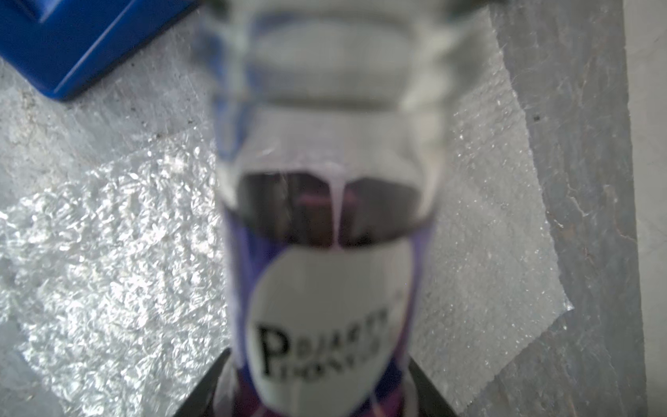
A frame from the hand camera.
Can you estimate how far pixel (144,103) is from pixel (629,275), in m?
Close to 0.557 m.
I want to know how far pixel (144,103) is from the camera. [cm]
Roughly 14.8 cm from the viewpoint.
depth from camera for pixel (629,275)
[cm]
About 36.8 cm from the camera.
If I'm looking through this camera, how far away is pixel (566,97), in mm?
Pixel (566,97) sits about 298 mm away.
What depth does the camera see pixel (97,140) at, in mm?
Depth: 140 mm.
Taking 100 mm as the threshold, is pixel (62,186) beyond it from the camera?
Yes
